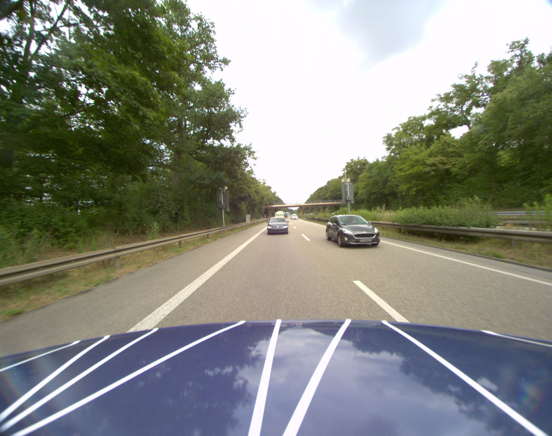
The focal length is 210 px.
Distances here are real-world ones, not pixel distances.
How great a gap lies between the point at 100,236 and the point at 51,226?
7.24ft

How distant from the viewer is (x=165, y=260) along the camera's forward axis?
8484 millimetres

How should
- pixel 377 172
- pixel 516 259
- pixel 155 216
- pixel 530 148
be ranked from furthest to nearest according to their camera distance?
pixel 377 172, pixel 530 148, pixel 155 216, pixel 516 259

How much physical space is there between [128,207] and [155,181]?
288 inches

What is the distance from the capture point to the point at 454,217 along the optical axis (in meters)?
8.33

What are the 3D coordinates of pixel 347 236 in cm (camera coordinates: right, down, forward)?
(362, 94, 1036)

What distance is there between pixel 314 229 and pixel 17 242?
19.2 metres

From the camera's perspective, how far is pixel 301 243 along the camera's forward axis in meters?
11.6

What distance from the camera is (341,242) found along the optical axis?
1140 cm

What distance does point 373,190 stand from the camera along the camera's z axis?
49.5 meters

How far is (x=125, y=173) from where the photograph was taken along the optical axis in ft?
34.9

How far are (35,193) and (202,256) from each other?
6.16m

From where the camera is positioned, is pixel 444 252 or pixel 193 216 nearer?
pixel 444 252

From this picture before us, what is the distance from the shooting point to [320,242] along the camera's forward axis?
459 inches

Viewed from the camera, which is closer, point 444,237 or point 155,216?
point 444,237

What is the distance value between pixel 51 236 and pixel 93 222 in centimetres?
252

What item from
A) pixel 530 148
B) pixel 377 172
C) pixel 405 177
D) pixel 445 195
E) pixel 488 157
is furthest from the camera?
pixel 377 172

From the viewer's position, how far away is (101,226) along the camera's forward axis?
11749mm

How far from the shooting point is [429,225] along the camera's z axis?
9.35m

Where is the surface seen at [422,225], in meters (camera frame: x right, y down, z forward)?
(6.90, 0.35, 9.57)

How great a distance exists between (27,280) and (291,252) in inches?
295

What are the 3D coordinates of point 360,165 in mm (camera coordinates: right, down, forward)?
(31239, -19255, 75015)

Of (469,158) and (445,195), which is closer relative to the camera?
(469,158)
